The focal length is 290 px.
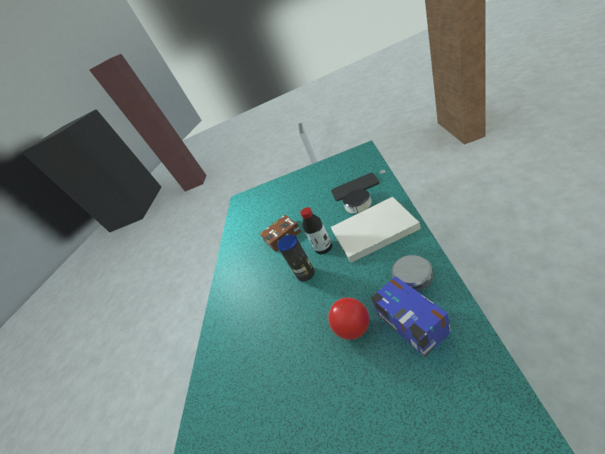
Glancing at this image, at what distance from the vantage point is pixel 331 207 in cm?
97.7

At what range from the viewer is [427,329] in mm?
502

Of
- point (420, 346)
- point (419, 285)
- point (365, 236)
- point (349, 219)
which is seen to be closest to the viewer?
point (420, 346)

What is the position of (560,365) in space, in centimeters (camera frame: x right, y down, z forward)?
(85.5, 46.1, 97.1)

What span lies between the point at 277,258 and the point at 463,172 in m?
1.490

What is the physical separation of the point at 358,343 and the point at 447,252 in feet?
3.430

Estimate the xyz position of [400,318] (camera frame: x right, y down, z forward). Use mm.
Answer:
(179, 168, 534)

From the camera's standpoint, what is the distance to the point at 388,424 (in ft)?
1.597

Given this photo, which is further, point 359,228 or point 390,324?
point 359,228

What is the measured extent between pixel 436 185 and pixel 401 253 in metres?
1.294

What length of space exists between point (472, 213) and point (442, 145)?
29.52 inches

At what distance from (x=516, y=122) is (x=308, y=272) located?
2.046 metres

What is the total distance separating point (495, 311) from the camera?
1169mm

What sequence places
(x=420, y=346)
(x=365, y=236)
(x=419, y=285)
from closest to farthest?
(x=420, y=346) < (x=419, y=285) < (x=365, y=236)

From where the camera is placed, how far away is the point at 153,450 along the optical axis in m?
1.293

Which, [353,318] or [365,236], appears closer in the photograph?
[353,318]

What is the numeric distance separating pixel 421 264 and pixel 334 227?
287mm

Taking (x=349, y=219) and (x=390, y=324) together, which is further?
(x=349, y=219)

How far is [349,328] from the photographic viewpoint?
22.48 inches

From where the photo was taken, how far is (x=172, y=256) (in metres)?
2.432

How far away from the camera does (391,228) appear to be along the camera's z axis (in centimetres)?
77.2

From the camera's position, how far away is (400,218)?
2.577ft

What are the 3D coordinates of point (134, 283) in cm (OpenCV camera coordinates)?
(-135.5, 45.4, 235.5)
